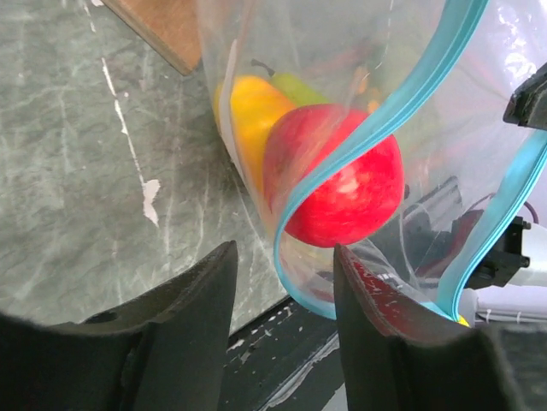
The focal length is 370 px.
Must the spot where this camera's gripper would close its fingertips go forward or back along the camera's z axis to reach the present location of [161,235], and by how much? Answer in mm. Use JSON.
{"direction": "forward", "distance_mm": 116}

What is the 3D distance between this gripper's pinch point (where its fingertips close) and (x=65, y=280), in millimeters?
147

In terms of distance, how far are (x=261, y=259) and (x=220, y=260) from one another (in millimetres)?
214

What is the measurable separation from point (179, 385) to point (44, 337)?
0.044 metres

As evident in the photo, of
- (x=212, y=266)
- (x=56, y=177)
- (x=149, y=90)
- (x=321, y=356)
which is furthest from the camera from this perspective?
(x=321, y=356)

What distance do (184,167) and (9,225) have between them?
0.374 feet

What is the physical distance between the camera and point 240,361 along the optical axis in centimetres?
30.0

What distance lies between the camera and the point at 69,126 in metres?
0.231

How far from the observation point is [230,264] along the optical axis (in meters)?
0.132

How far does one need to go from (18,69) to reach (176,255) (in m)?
0.145

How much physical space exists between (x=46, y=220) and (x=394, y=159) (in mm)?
195

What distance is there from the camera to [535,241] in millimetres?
389

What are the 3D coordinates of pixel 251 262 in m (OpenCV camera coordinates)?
(-0.018, 0.049, 0.321)

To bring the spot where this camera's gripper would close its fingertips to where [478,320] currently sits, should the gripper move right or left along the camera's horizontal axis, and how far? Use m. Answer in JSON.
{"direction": "right", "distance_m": 0.410}

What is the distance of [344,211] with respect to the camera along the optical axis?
0.172 meters

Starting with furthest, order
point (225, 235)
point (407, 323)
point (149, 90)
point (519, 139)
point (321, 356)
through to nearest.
point (321, 356) → point (225, 235) → point (149, 90) → point (519, 139) → point (407, 323)

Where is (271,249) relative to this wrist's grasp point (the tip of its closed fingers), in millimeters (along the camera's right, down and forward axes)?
(-6, 22, 190)

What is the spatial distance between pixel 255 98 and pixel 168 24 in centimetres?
9.2

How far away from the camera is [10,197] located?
207mm

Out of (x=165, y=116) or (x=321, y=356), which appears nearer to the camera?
(x=165, y=116)

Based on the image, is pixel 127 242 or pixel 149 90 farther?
pixel 149 90

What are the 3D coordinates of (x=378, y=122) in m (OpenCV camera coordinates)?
(0.035, -0.027, 0.119)

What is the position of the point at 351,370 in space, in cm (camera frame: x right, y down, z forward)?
(2.0, 4.2, 9.2)

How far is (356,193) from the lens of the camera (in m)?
0.170

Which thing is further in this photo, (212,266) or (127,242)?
(127,242)

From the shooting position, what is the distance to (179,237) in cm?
27.5

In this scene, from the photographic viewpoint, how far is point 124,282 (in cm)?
24.4
